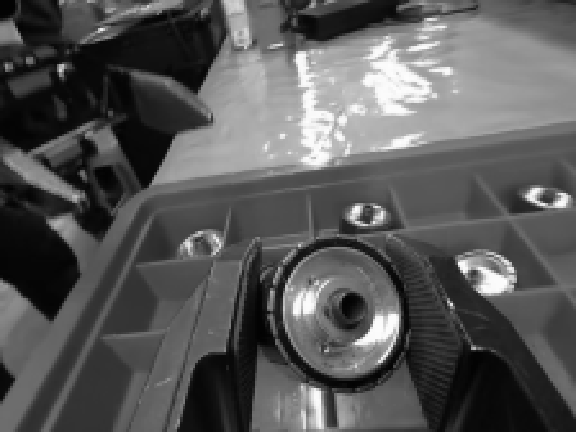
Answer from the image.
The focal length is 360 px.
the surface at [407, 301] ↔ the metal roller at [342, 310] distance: 0.6 inches
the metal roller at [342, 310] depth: 3.1 inches
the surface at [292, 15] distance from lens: 28.0 inches
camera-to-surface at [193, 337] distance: 2.5 inches
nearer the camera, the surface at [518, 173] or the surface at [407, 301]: the surface at [407, 301]
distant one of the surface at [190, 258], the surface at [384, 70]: the surface at [384, 70]
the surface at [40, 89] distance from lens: 5.9 inches
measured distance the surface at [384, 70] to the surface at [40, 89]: 19.0 inches
